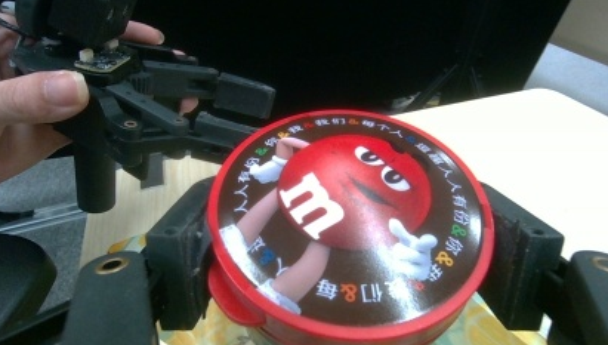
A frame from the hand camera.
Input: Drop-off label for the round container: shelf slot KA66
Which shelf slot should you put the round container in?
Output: The round container should go in shelf slot KA66.
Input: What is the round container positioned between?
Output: The round container is between two black gripper fingers.
Input: Estimate the true distance between the red lid at (348,221) and pixel (448,71).
Output: 1452 mm
Input: For this image, determine the depth of the red lid at (348,221).
Output: 73 mm
Input: Of pixel (431,302) and pixel (21,286), which has the smaller depth?
Output: pixel (431,302)
Input: Depth of pixel (555,96) from the viewer?
Output: 442 mm
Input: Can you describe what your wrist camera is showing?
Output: A round red container with a cartoon M&M character and Chinese writing on top sits between black gripper fingers, while a hand holds another black gripper-like device beside a pale table.
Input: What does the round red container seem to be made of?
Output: Probably metal or plastic
